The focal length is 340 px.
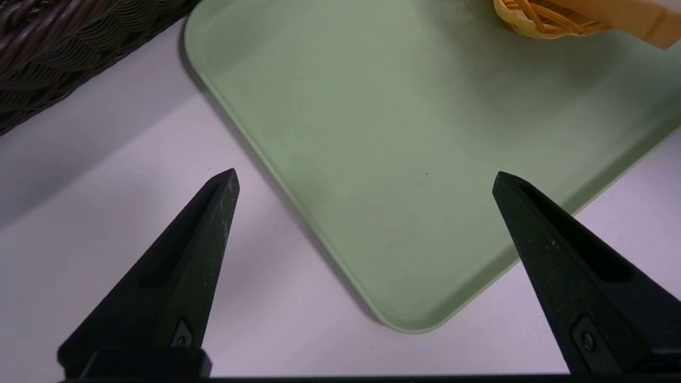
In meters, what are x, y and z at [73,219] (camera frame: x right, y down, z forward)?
(-0.175, 0.017, 0.223)

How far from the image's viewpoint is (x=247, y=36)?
0.775ft

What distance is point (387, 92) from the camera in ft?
0.801

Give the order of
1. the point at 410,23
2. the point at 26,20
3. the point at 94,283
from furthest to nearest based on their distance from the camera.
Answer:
1. the point at 410,23
2. the point at 94,283
3. the point at 26,20

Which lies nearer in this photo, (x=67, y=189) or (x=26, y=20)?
(x=26, y=20)

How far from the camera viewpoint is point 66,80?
0.205m

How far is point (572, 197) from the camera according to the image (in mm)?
254

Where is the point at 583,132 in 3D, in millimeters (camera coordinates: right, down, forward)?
(184, -47, 257)

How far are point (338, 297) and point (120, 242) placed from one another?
15.0cm

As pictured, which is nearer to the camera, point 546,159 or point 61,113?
point 61,113

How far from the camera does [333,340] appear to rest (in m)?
0.236

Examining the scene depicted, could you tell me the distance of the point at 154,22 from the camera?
211mm

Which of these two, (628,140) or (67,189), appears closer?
(67,189)

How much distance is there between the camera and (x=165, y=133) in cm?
23.1

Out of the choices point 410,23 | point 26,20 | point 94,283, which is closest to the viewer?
point 26,20

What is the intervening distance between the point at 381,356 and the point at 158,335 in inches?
8.05

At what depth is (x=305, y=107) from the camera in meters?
0.238

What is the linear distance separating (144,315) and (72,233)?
0.207m

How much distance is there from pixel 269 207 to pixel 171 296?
0.165 m

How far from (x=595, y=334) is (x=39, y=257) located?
29.0cm

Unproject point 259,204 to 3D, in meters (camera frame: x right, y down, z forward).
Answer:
(-0.055, 0.007, 0.235)

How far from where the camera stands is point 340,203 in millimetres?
238

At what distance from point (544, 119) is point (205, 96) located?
0.806 feet
